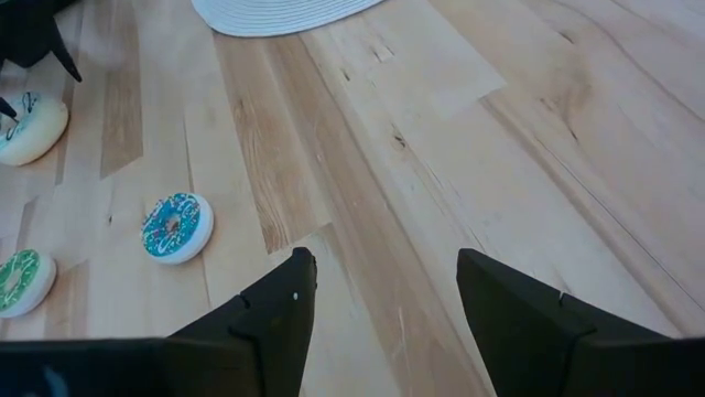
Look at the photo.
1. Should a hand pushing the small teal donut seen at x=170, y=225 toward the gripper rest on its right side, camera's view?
No
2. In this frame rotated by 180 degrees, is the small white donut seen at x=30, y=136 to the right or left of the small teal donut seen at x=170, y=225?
Right
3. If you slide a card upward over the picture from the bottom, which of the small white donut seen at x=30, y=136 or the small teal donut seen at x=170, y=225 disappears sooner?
The small teal donut
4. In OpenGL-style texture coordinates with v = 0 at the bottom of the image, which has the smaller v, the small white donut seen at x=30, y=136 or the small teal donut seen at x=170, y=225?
The small teal donut
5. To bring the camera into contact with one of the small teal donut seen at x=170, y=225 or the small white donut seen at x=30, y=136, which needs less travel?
The small teal donut
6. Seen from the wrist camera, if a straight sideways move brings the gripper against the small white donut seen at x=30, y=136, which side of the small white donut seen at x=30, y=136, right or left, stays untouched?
Left
